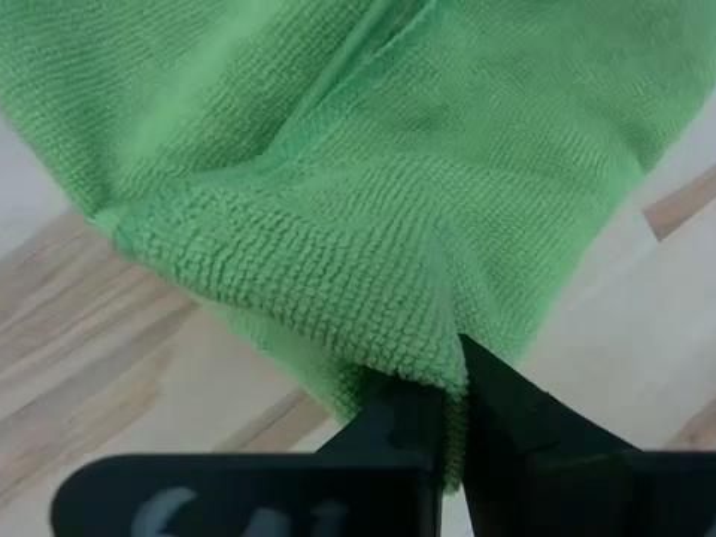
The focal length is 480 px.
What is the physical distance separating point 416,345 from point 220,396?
0.099m

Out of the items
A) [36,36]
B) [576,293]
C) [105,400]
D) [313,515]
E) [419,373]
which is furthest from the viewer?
[576,293]

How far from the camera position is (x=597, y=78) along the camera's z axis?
164 millimetres

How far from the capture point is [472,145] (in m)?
0.158

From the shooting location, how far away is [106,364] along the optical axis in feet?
0.525

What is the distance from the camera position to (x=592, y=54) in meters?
0.164

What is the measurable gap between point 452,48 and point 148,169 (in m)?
0.104

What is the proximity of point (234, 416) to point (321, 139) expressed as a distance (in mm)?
97

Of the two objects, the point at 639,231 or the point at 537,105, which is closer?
the point at 537,105

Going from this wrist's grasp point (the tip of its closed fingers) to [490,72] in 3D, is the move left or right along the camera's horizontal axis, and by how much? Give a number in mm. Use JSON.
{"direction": "right", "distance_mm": 26}

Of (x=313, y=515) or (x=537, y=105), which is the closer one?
(x=313, y=515)

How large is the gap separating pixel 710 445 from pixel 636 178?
4.99 inches

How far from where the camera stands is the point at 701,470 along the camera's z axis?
3.2 cm

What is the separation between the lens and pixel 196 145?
14.9cm

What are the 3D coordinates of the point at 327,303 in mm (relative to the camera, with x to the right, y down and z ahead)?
(-6, 7, 98)

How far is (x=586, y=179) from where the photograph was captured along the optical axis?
0.162 m

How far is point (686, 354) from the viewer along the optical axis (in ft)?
0.637

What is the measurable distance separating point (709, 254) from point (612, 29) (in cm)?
10.3

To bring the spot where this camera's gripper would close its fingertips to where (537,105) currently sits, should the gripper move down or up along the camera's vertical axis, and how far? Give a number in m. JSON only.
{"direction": "up", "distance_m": 0.077}

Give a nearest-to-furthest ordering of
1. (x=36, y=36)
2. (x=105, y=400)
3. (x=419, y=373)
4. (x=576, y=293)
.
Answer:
(x=419, y=373) → (x=36, y=36) → (x=105, y=400) → (x=576, y=293)

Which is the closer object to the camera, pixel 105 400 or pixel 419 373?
pixel 419 373

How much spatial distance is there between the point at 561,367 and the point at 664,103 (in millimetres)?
106

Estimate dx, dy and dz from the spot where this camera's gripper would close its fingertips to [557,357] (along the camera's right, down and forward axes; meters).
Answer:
(0.059, 0.015, 0.077)

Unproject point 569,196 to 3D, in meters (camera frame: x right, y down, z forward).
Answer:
(0.072, -0.025, 0.159)

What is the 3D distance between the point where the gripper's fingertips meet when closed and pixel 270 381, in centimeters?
8.0

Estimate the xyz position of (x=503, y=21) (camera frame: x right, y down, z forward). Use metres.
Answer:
(0.050, -0.085, 0.163)

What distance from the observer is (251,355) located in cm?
16.7
